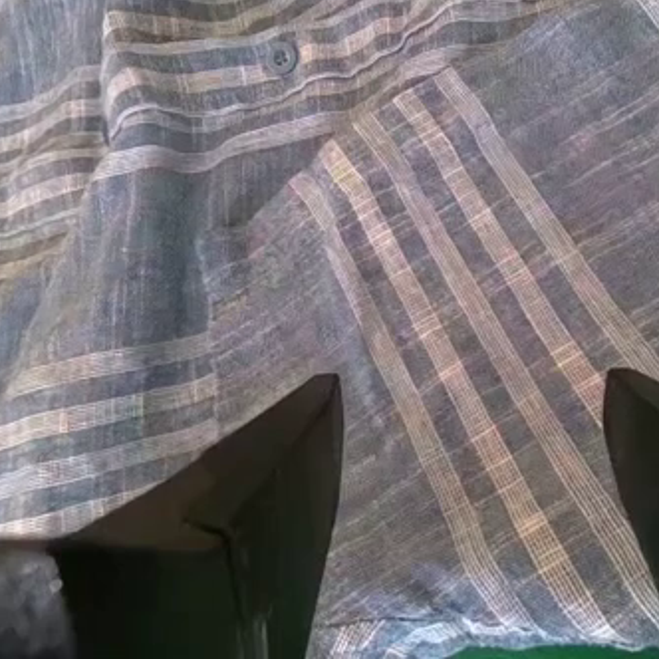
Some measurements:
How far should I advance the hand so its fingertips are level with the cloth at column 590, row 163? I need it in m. Around 0.112 m forward.
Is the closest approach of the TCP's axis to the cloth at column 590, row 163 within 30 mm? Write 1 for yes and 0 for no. 0
